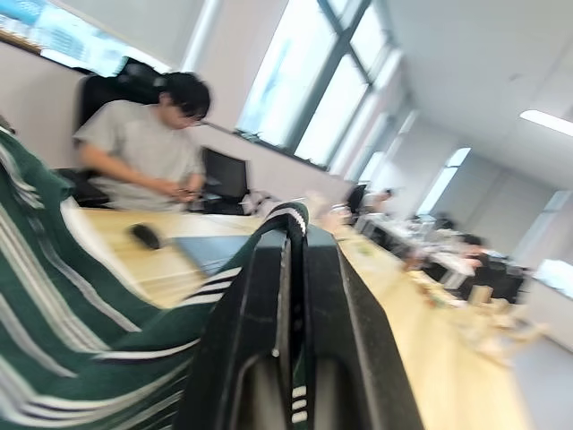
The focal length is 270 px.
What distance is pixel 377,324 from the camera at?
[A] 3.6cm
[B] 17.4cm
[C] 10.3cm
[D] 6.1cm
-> [D]
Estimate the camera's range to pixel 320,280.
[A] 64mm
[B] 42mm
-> [A]
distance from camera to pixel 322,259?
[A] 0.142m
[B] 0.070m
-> [B]
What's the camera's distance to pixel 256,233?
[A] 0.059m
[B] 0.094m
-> [B]
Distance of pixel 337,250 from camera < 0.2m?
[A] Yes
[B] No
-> [A]
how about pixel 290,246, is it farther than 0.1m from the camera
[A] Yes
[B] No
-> [B]
